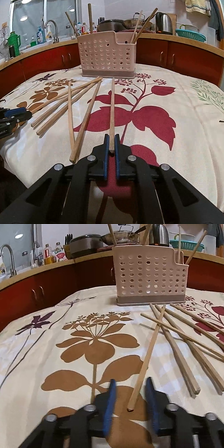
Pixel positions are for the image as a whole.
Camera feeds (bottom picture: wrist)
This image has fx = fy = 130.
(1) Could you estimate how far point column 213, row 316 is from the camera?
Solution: about 23.5cm
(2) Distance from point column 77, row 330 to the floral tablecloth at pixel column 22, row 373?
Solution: about 12.6cm
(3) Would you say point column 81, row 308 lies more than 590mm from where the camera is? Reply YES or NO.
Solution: NO
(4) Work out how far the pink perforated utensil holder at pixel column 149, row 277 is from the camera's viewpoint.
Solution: about 27.1cm
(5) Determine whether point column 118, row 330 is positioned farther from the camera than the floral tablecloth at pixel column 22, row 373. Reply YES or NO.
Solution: YES
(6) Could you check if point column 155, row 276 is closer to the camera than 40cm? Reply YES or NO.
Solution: YES
